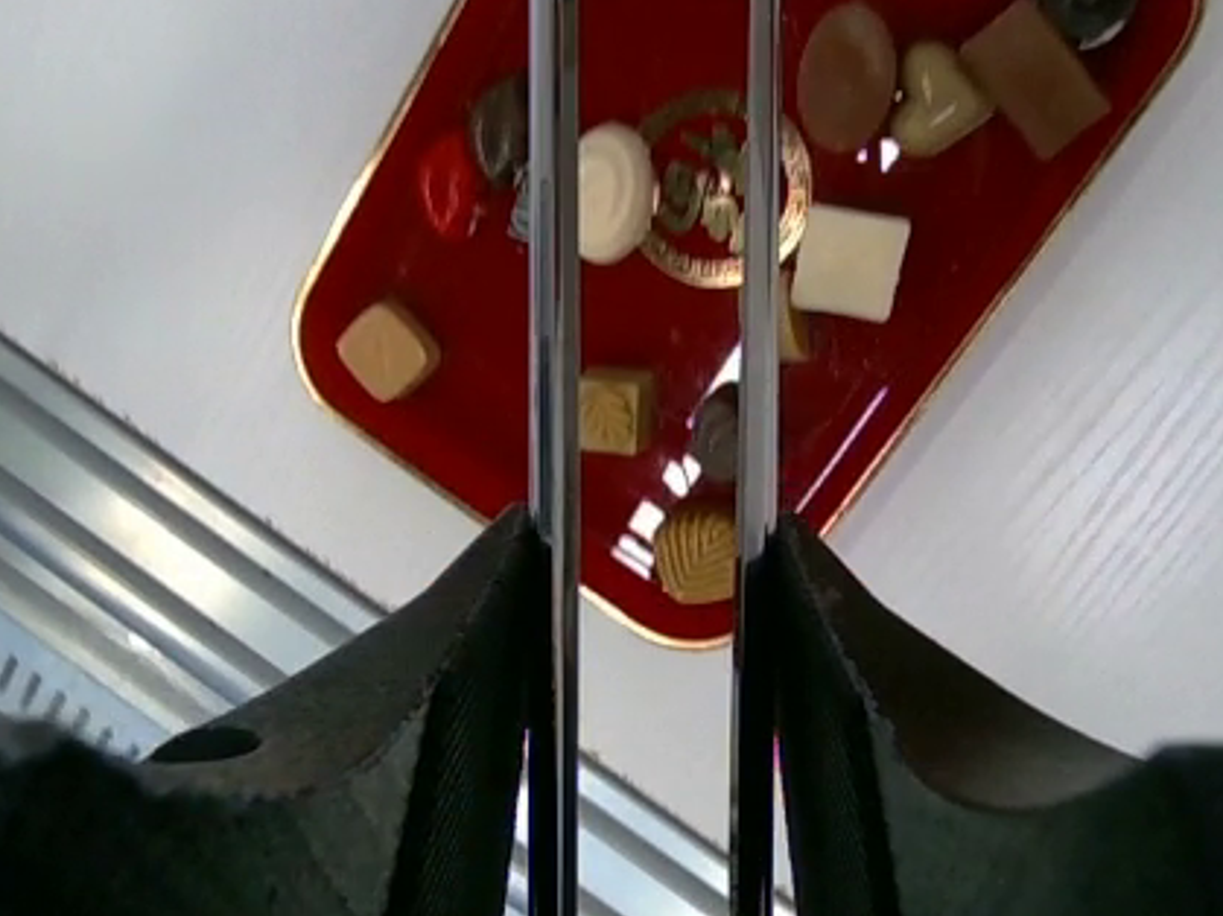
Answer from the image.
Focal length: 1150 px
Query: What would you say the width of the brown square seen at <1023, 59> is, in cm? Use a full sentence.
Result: The estimated width of the brown square seen at <1023, 59> is 2.2cm.
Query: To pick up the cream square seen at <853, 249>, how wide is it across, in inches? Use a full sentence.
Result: The cream square seen at <853, 249> is approximately 1.1in in width.
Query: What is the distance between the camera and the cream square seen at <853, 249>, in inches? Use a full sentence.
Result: Along the camera's viewing axis, the cream square seen at <853, 249> is 11.9in out.
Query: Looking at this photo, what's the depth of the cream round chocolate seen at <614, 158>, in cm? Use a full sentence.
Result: The depth of the cream round chocolate seen at <614, 158> is 31.8cm.
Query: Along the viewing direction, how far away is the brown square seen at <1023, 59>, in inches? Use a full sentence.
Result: The camera sees the brown square seen at <1023, 59> at a depth of 11.2in.
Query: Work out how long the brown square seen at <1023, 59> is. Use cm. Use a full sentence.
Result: The longest measurement of the brown square seen at <1023, 59> is around 3.5cm.
